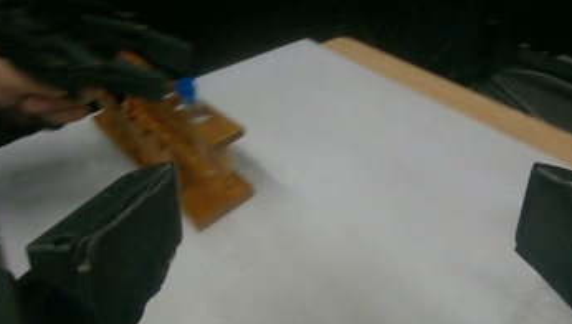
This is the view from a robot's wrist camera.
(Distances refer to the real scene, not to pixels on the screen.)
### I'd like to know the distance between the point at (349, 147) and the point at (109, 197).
roughly 367 mm

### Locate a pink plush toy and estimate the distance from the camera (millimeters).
can't see any pink plush toy

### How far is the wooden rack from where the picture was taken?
roughly 412 mm

